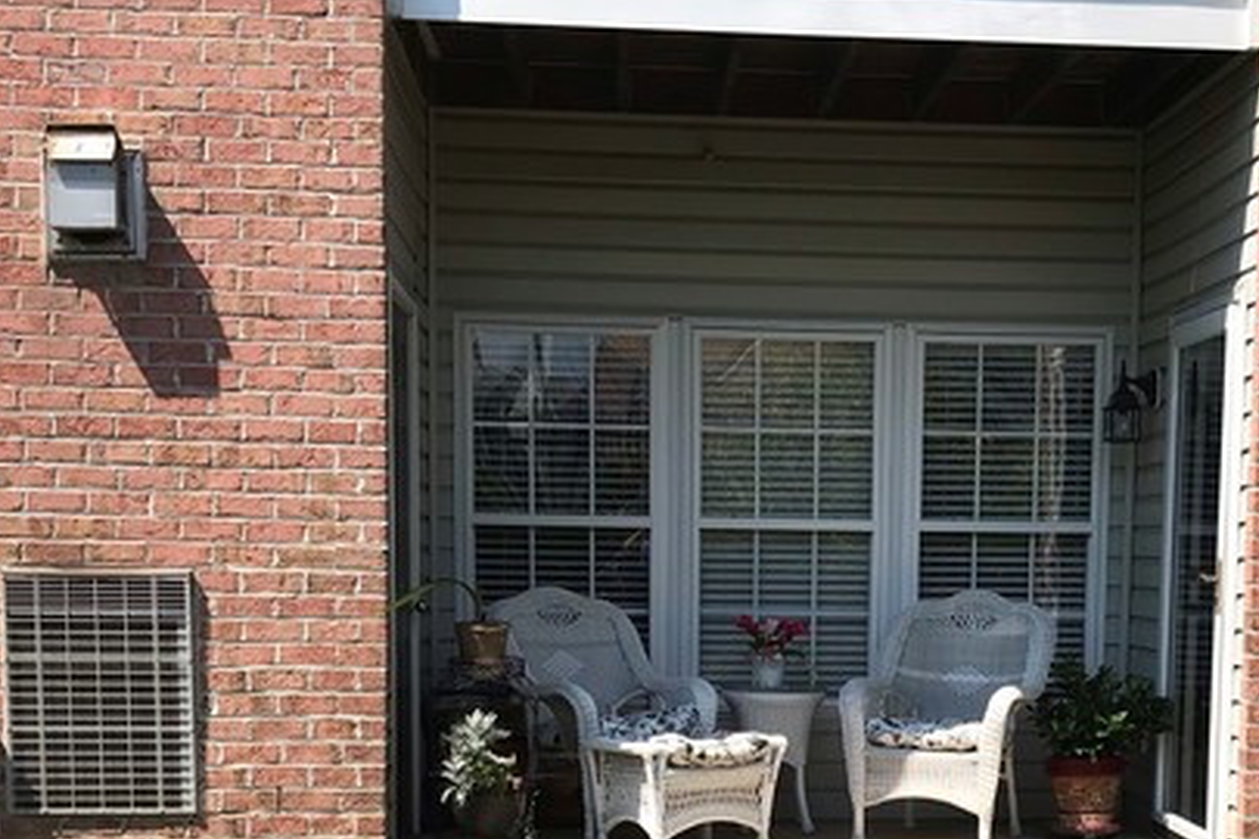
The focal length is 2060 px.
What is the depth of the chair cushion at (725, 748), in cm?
769.1
